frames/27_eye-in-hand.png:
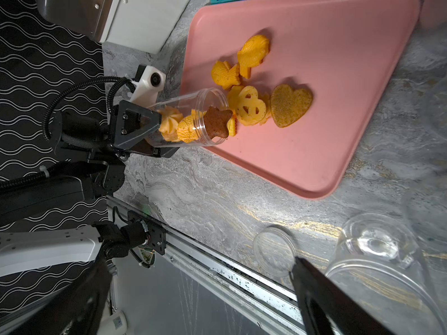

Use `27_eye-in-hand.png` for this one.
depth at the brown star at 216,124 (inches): 9
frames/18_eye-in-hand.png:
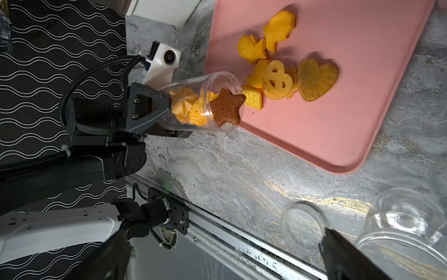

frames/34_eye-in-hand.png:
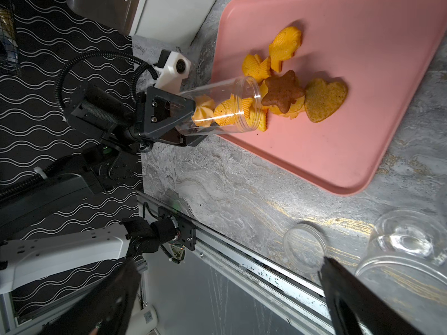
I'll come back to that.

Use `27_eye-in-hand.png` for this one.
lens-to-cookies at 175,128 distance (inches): 10
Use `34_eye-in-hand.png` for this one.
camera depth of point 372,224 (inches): 9
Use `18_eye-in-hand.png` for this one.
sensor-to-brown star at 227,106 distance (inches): 9
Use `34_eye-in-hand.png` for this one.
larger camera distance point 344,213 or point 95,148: point 95,148
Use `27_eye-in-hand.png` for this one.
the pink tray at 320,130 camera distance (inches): 10
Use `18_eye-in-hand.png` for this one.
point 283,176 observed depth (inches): 13
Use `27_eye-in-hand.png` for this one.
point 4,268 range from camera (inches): 11
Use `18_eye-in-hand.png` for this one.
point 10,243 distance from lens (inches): 12
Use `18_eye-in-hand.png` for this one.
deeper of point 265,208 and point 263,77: point 265,208
